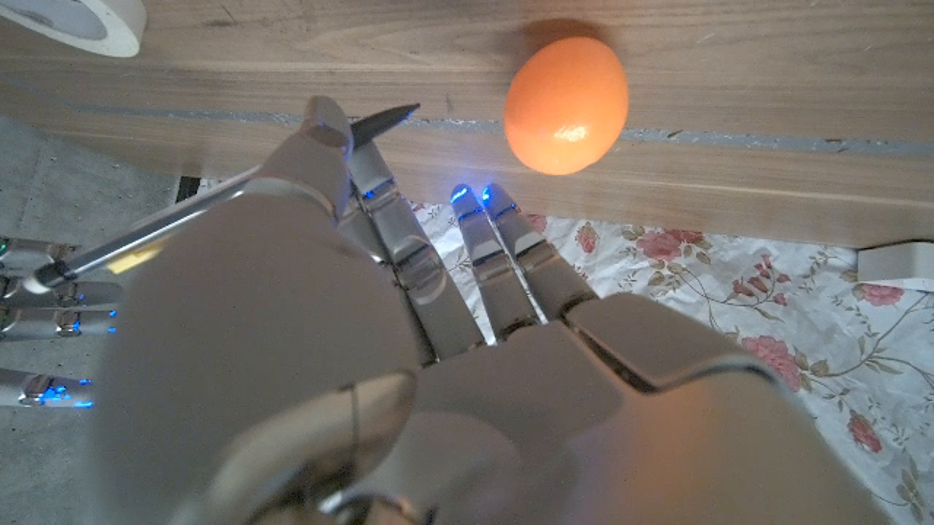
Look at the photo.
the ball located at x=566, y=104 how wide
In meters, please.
Approximately 0.072 meters.
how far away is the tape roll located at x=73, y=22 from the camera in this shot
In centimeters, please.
Around 24.5 centimeters.
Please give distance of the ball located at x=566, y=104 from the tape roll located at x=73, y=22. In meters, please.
Close to 0.364 meters.
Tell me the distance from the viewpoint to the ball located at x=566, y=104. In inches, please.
The ball located at x=566, y=104 sits about 7.3 inches away.
